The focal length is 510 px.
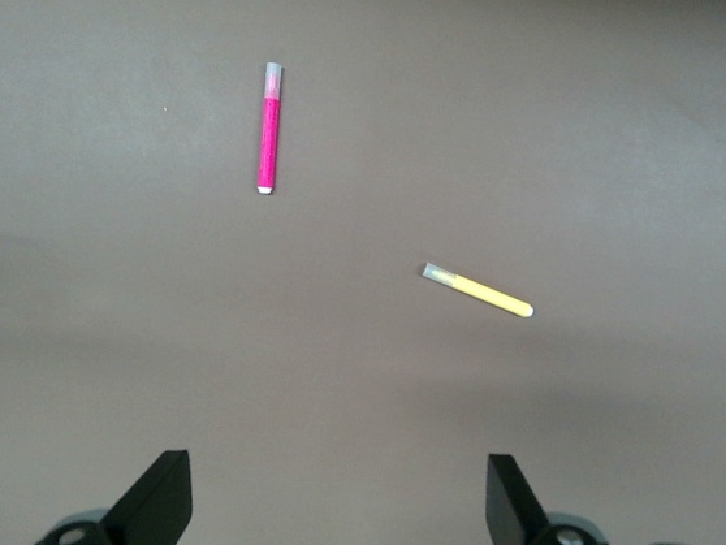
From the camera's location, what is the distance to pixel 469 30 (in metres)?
0.534

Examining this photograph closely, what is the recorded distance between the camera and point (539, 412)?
1.948 feet

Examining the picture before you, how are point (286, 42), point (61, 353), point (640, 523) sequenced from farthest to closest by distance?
point (640, 523), point (61, 353), point (286, 42)

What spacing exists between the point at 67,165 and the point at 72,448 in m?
0.326

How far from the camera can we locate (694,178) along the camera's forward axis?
557mm

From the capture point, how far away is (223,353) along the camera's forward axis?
579 millimetres

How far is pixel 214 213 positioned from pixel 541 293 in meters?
0.380

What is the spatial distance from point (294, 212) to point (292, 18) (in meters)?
0.201

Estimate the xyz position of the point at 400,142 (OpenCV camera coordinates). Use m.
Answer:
(0.041, -0.141, 0.549)

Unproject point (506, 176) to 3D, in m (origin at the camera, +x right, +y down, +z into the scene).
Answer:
(0.160, -0.107, 0.556)

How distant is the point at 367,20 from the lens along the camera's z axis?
1.743ft

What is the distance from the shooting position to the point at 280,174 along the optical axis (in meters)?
0.553

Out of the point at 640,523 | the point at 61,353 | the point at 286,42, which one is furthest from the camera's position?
the point at 640,523

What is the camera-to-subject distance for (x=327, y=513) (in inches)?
23.98

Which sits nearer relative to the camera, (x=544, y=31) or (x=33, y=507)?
(x=544, y=31)

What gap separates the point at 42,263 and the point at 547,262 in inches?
22.24

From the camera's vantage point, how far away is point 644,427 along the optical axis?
0.598 m

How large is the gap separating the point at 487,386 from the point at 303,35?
0.441 metres

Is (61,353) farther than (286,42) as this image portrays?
Yes

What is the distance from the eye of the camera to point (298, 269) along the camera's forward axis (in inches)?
22.34

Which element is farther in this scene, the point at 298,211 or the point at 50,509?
the point at 50,509

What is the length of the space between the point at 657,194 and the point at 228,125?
48.3 cm

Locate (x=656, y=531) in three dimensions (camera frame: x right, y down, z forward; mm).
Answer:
(374, 330, 618)
